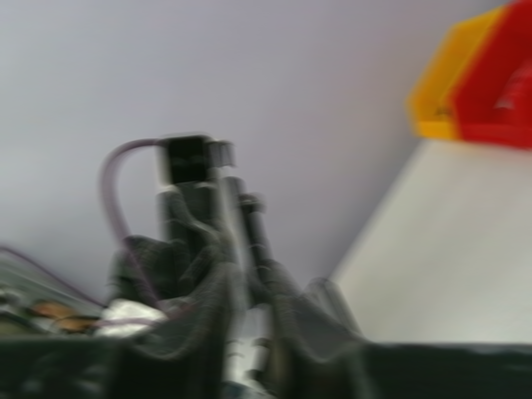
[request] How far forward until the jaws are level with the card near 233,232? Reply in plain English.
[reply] Along the tool axis, the card near 233,232 sits beyond the tool tip by 0.037 metres.
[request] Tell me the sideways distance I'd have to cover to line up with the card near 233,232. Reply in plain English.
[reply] The horizontal offset in the image from the tool tip to the card near 233,232 is 0.010 metres left.
